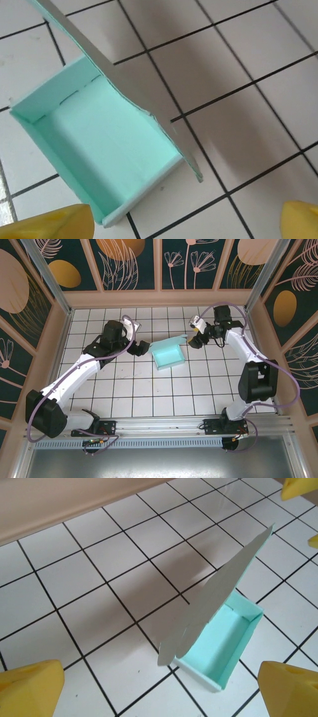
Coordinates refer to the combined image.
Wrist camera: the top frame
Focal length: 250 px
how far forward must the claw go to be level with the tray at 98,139 That'd be 17.2 centimetres.
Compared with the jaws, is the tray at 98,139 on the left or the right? The answer is left.
